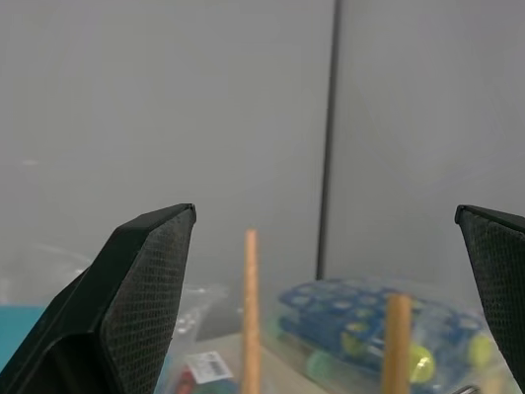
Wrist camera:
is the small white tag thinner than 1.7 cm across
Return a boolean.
false
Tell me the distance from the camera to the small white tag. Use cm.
The camera is 40.1 cm from the small white tag.
